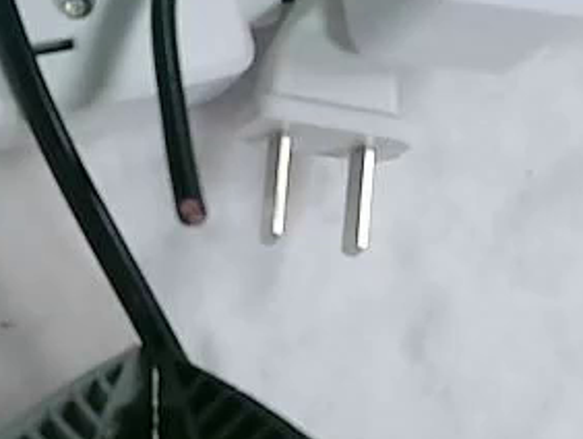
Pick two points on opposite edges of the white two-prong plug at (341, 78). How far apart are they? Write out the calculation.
Physical span ~ 2.0 cm
Endpoints: (261, 61), (401, 91)
Span in pixels = sqrt((401 - 261)**2 + (91 - 61)**2) = 143 px
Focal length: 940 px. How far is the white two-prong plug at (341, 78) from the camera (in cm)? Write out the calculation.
Depth = focal length * physical span / span in pixels = 940 * 2.0 / 143 = 13.1 cm
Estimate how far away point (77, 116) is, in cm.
12.5
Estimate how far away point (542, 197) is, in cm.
14.3
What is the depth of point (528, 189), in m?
0.143
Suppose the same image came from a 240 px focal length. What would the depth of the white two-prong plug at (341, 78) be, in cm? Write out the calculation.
Depth = focal length * physical span / span in pixels = 240 * 2.0 / 143 = 3.4 cm
